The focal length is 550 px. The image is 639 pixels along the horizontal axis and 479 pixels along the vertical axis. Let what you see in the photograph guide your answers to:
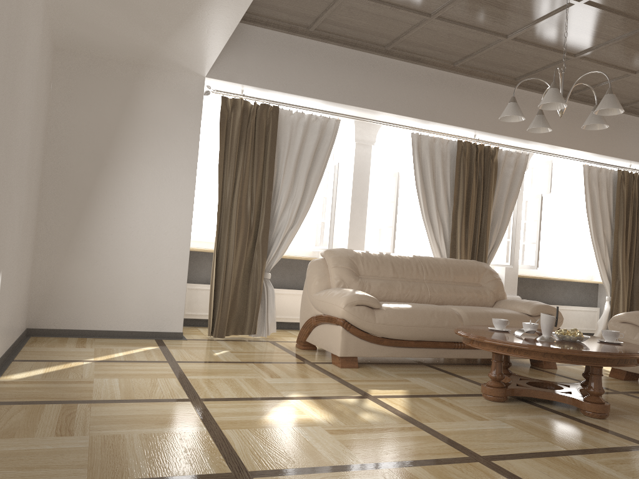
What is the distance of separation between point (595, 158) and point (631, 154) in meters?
0.44

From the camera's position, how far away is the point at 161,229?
4716 millimetres

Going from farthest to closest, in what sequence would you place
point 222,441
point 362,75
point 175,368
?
1. point 362,75
2. point 175,368
3. point 222,441

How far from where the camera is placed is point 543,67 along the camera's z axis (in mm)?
5584

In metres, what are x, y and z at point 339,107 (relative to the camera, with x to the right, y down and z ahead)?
(0.20, -1.31, 5.48)

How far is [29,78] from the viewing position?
3279 mm

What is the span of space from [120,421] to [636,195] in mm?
6784

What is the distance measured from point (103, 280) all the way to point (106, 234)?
38 centimetres

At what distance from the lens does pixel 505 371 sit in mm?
3846

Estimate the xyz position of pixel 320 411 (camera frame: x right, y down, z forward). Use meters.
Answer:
(0.00, 0.87, 2.81)

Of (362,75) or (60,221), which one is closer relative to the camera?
(60,221)

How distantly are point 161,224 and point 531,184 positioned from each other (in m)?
4.69

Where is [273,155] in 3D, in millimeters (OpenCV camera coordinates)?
(-437, -789, 5203)

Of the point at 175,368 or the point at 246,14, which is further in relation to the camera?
the point at 246,14

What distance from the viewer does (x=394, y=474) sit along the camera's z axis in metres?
2.02

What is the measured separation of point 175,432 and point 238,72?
11.6 feet

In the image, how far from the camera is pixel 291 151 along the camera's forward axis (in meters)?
5.34

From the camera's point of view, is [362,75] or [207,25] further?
[362,75]

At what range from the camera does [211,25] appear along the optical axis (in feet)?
12.3

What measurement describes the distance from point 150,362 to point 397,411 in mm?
1716

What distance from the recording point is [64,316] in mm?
4435

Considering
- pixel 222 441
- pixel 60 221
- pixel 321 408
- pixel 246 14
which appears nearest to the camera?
pixel 222 441

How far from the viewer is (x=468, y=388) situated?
368cm
